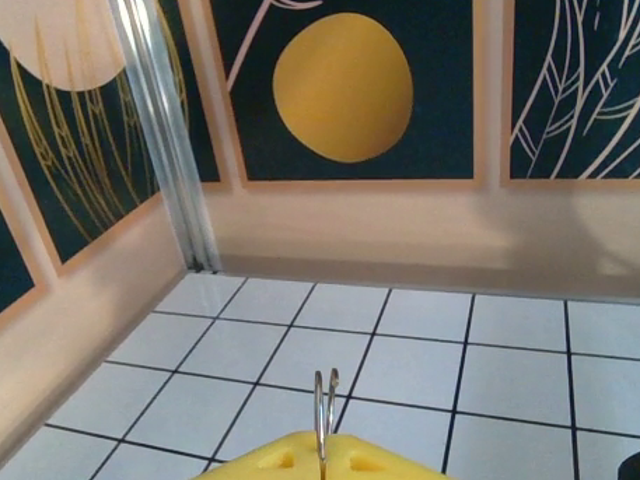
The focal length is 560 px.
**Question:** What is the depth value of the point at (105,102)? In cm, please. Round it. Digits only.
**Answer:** 68

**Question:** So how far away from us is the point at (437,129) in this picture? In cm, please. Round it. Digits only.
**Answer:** 67

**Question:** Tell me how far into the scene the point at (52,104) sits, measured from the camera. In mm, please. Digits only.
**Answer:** 604

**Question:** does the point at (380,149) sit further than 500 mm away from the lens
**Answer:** yes

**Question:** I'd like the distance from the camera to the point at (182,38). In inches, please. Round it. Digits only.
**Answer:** 28

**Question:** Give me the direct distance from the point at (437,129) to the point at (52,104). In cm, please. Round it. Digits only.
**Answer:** 44

